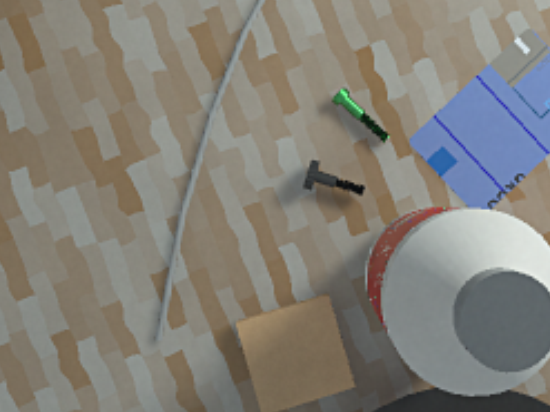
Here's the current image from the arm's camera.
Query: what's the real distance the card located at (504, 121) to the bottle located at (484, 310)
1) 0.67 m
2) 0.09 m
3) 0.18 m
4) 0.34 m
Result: 3
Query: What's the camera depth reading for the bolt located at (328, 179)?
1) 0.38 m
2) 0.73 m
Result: 1
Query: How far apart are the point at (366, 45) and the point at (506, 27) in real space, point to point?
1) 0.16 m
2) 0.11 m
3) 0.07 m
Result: 3
